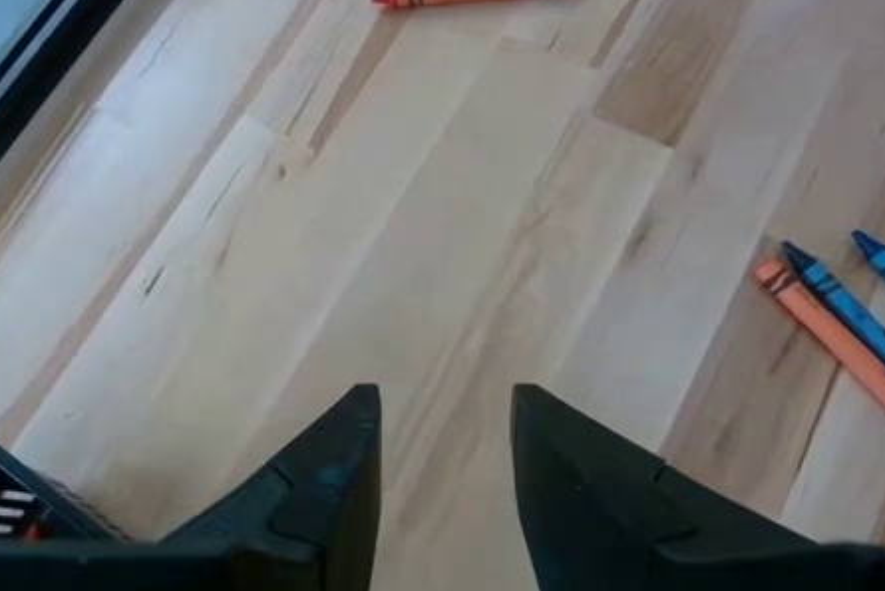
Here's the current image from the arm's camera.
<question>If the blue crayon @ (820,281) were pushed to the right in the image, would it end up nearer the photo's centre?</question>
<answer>No.</answer>
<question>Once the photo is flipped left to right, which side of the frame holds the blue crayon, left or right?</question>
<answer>Left.</answer>
